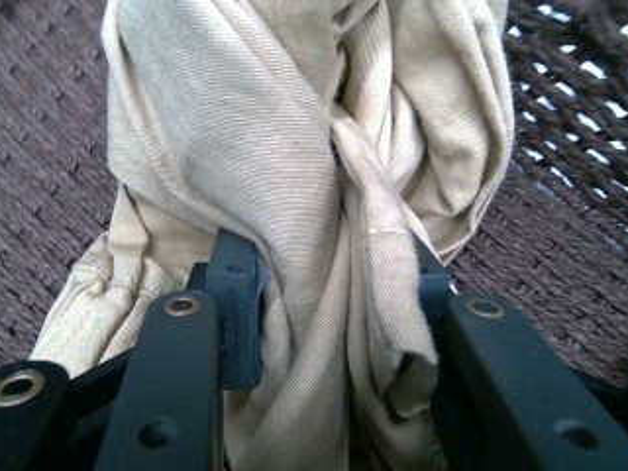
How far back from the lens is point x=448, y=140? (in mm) 98 mm
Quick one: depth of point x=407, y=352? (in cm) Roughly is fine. 7 cm
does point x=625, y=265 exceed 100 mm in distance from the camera Yes
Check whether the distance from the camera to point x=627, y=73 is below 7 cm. No
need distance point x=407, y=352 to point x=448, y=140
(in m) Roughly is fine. 0.05 m
